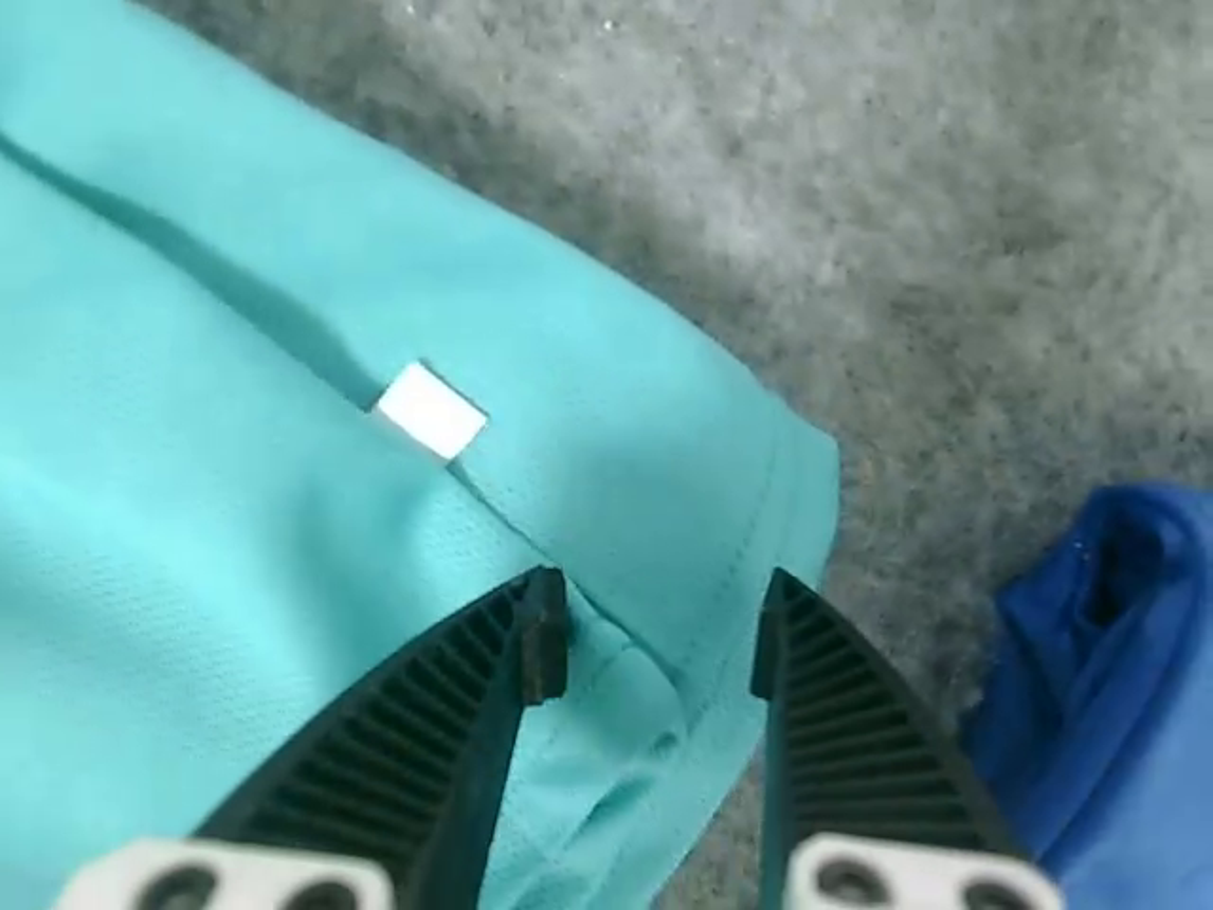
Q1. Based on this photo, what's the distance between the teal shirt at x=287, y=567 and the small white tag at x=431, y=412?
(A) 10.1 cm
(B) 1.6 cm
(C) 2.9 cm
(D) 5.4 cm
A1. (C)

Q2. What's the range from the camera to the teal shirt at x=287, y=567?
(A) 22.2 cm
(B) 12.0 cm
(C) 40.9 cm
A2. (B)

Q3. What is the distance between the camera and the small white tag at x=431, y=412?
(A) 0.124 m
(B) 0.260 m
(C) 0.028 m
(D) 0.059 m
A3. (A)

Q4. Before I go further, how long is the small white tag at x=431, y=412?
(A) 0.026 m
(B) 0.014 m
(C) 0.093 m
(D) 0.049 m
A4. (B)

